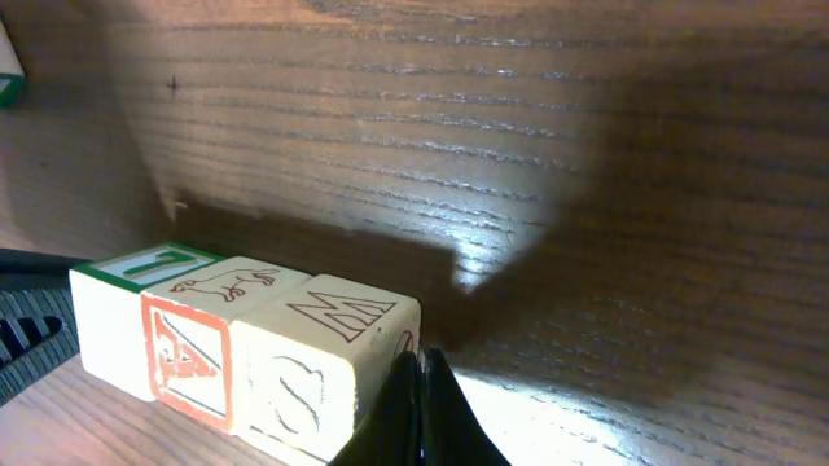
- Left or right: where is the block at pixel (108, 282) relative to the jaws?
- Left
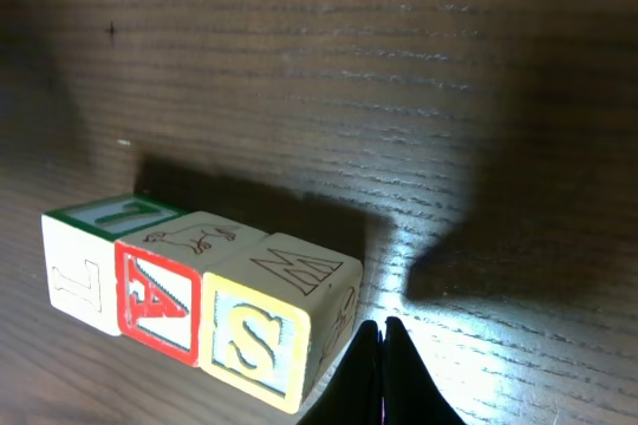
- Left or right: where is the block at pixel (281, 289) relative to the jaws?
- Left
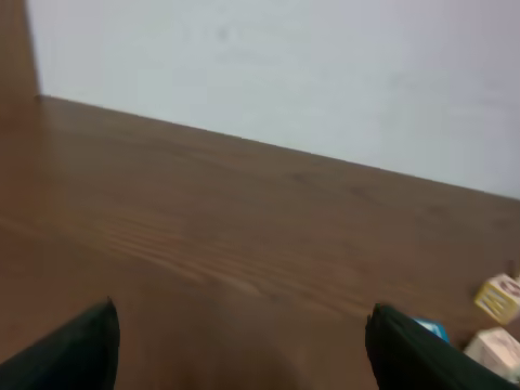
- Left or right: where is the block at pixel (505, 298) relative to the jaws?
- Right
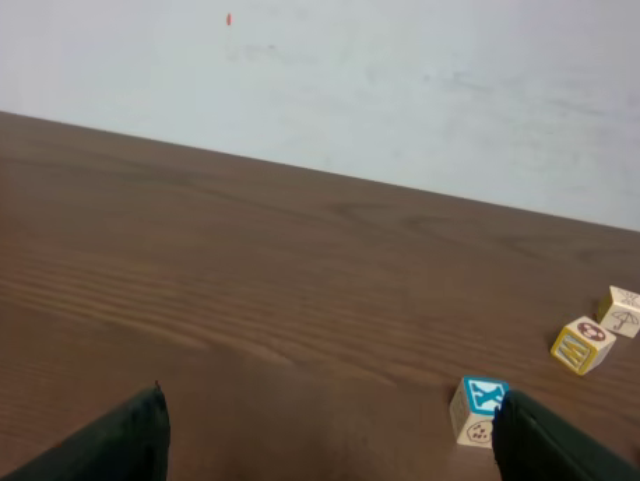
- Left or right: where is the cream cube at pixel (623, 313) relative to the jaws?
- Right
